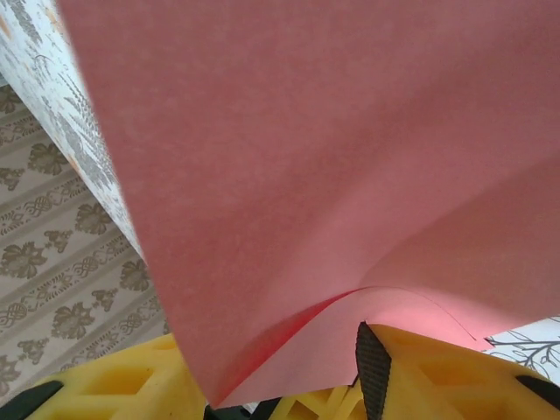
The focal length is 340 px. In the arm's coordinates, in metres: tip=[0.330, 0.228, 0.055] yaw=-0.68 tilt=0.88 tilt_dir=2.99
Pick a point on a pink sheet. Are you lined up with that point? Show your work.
Pink sheet: pixel (333, 165)
Where the gripper would land if it went straight down: (379, 248)
Gap right in the image ≈ -0.001 m
Gap up in the image ≈ 0.055 m
Image right, in the arm's axes = (cos(yaw), sin(yaw)) = (cos(-0.68), sin(-0.68)) = (0.778, -0.629)
Image up, in the arm's axes = (-sin(yaw), cos(yaw)) = (0.629, 0.778)
Move = gap right · image right + gap up · image up = -0.001 · (0.778, -0.629) + 0.055 · (0.629, 0.778) = (0.034, 0.043) m
New position = tip + move = (0.330, 0.228) + (0.034, 0.043) = (0.364, 0.271) m
Distance to move = √(0.034² + 0.043²) = 0.055 m
Lined up (within 0.02 m)? 0.055 ≥ 0.02, so no
